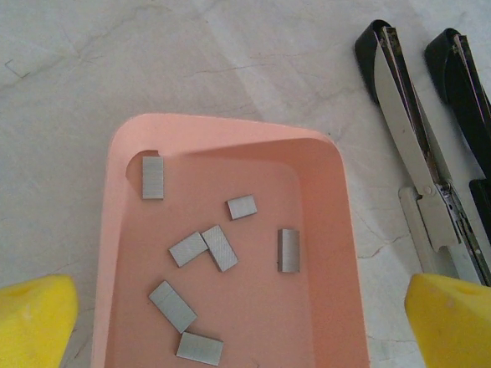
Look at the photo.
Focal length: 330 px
Counting only the direction the gripper points, the staples are ahead of the jaw tips by 86 mm.
Counting only the direction the gripper points, the opened stapler is ahead of the jaw tips by 161 mm.
Counting only the direction the gripper points, the pink tray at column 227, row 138 is ahead of the jaw tips by 114 mm.
Seen from the wrist camera, the pink tray sits off the gripper axis vertically, at 3 mm up.
Taken left-right from the claw, the staples are located 12 mm left.
The horizontal offset in the image from the tool tip to the opened stapler is 129 mm right.
